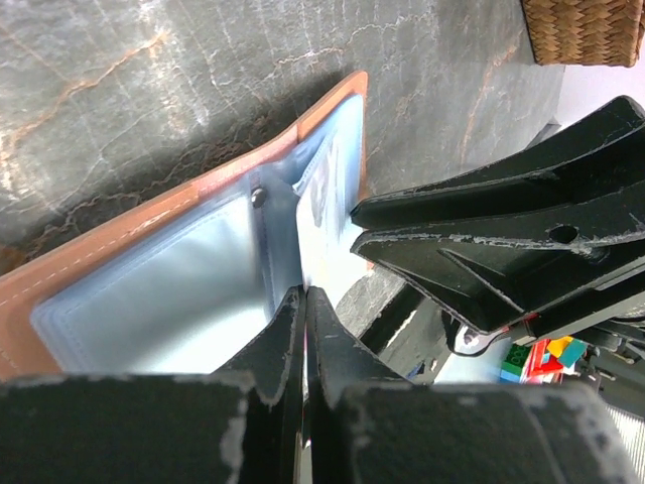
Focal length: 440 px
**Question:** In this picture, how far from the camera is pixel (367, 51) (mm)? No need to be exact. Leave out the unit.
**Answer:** 190

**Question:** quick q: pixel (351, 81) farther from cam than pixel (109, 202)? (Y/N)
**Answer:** Y

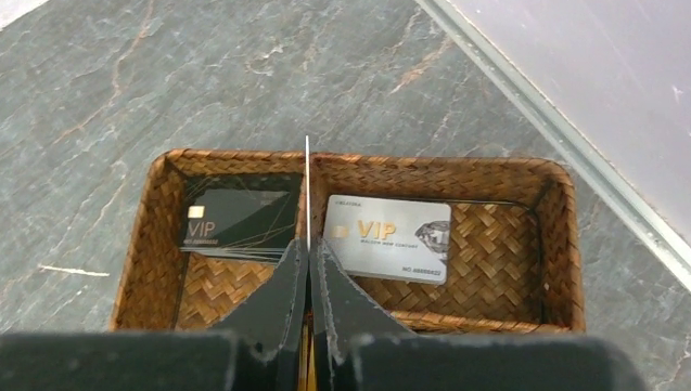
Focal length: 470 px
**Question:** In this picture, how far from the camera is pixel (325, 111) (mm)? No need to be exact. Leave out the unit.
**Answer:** 391

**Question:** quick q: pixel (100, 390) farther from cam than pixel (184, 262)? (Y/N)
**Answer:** N

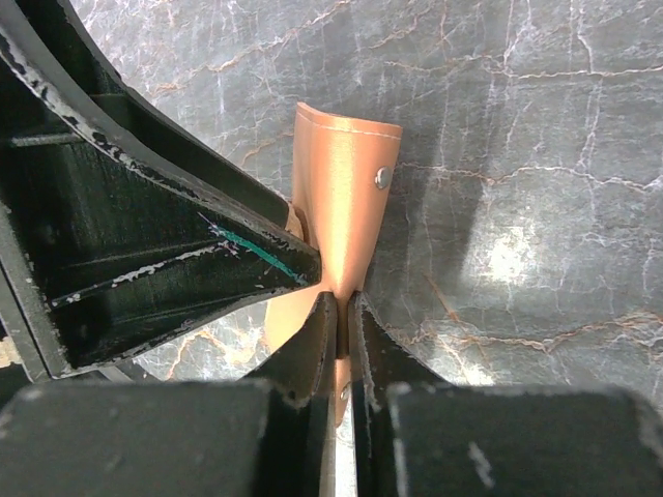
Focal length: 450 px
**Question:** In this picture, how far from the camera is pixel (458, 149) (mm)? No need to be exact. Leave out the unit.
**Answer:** 159

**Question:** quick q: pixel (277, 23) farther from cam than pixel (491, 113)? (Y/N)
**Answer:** Y

